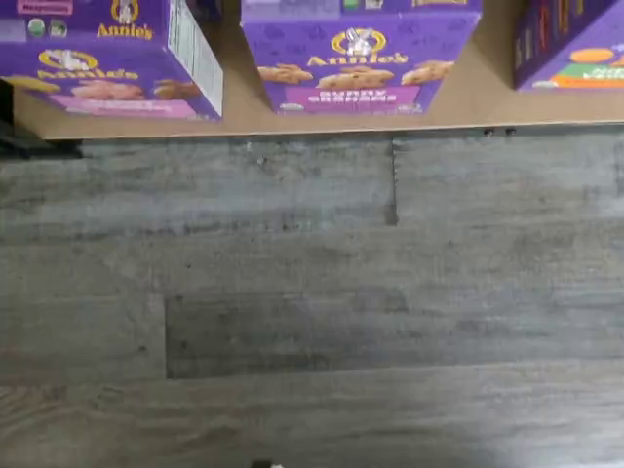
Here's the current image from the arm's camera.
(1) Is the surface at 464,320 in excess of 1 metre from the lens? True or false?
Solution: false
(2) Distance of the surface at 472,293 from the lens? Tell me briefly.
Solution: The distance from the camera to the surface at 472,293 is 0.592 metres.
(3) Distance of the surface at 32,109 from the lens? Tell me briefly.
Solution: The surface at 32,109 sits 0.538 metres from the camera.
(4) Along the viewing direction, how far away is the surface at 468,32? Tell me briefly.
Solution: The distance between the lens and the surface at 468,32 is 0.359 metres.
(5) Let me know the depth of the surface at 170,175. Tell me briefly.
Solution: The depth of the surface at 170,175 is 0.607 metres.
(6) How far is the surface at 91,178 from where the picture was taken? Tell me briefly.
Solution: The distance between the lens and the surface at 91,178 is 0.608 metres.
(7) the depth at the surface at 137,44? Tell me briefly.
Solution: The surface at 137,44 has a depth from the camera of 0.339 metres.
